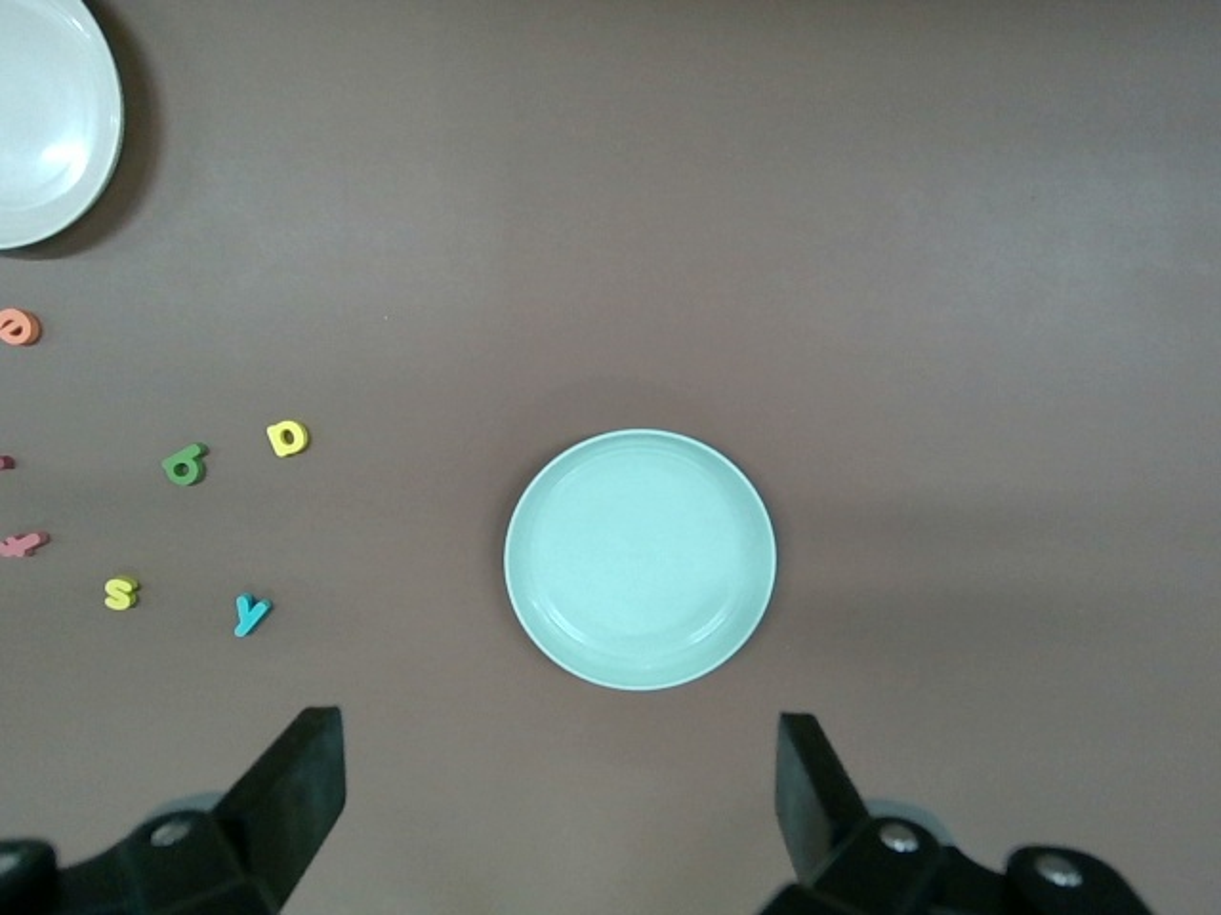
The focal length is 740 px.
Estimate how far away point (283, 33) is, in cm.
50.5
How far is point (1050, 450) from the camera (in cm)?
55.4
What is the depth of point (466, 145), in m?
0.517
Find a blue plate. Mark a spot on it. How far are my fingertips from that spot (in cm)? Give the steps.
Where the fingertips would meet: pixel (566, 729), depth ≈ 16.4 cm
Blue plate: pixel (641, 542), depth ≈ 56.1 cm
Forward = object depth - fingertip depth = 56.1 - 16.4 = 39.7 cm
Right of the fingertips ≈ 3.1 cm
Down from the fingertips ≈ 0.2 cm
Straight-line distance = √(forward² + right² + down²) = √(39.7² + 3.1² + 0.2²) = 39.8 cm
